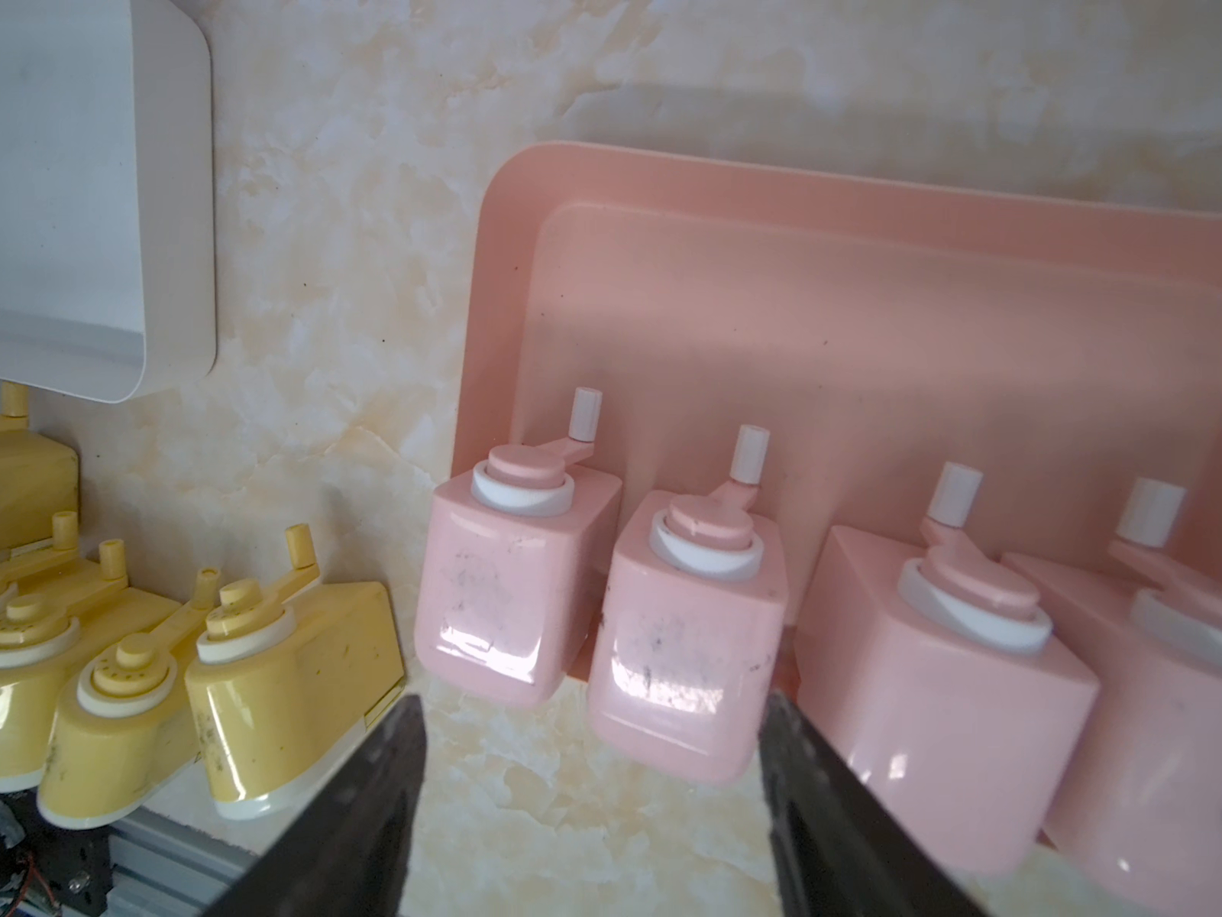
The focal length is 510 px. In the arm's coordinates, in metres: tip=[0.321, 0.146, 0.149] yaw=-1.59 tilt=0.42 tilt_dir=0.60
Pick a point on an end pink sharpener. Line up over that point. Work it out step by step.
End pink sharpener: pixel (519, 542)
Where the gripper would land: (644, 599)
Gap right in the image: about -0.039 m
Gap up in the image: about 0.013 m
Image right, in the arm's axes = (cos(yaw), sin(yaw)) = (cos(-1.59), sin(-1.59)) = (-0.019, -1.000)
Image up, in the arm's axes = (-sin(yaw), cos(yaw)) = (1.000, -0.019)
Move = gap right * image right + gap up * image up = -0.039 * (-0.019, -1.000) + 0.013 * (1.000, -0.019) = (0.014, 0.039) m
Goal = tip + move = (0.321, 0.146) + (0.014, 0.039) = (0.335, 0.185) m
Distance to move = sqrt(0.014^2 + 0.039^2) = 0.041 m
Lined up before moving (within 0.02 m)? 0.041 >= 0.02, so no
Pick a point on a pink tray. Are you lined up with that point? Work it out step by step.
Pink tray: pixel (1064, 345)
Where the gripper would land: (644, 599)
Gap right in the image: about 0.137 m
Gap up in the image: about 0.073 m
Image right, in the arm's axes = (cos(yaw), sin(yaw)) = (cos(-1.59), sin(-1.59)) = (-0.019, -1.000)
Image up, in the arm's axes = (-sin(yaw), cos(yaw)) = (1.000, -0.019)
Move = gap right * image right + gap up * image up = 0.137 * (-0.019, -1.000) + 0.073 * (1.000, -0.019) = (0.070, -0.138) m
Goal = tip + move = (0.321, 0.146) + (0.070, -0.138) = (0.391, 0.008) m
Distance to move = sqrt(0.070^2 + (-0.138)^2) = 0.155 m
Lined up (within 0.02 m)? 0.155 >= 0.02, so no
